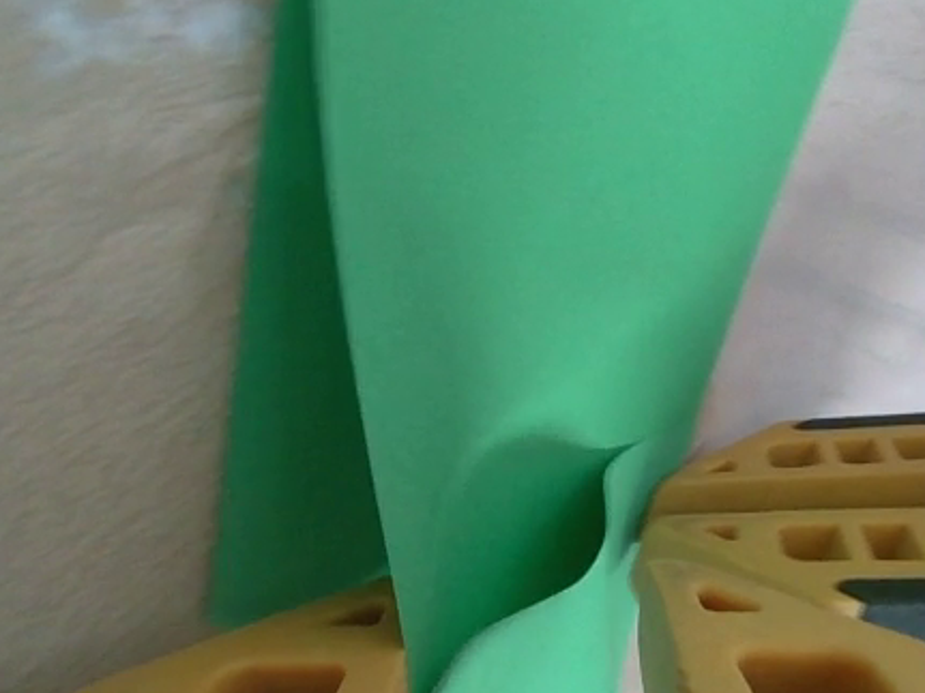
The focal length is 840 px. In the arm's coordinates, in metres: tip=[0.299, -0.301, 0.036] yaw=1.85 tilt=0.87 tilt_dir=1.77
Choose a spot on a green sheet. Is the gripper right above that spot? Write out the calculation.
Green sheet: at (571, 5)
Where the gripper would land: (439, 534)
Gap right in the image ≈ 0.024 m
Gap up in the image ≈ 0.060 m
Image right, in the arm's axes = (cos(yaw), sin(yaw)) = (cos(1.85), sin(1.85)) = (-0.276, 0.961)
Image up, in the arm's axes = (-sin(yaw), cos(yaw)) = (-0.961, -0.276)
Move = gap right * image right + gap up * image up = 0.024 * (-0.276, 0.961) + 0.060 * (-0.961, -0.276) = (-0.064, 0.007) m
Goal = tip + move = (0.299, -0.301) + (-0.064, 0.007) = (0.235, -0.294) m
Length of the move = sqrt((-0.064)^2 + 0.007^2) = 0.064 m
Lined up (within 0.02 m)? 0.064 >= 0.02, so no
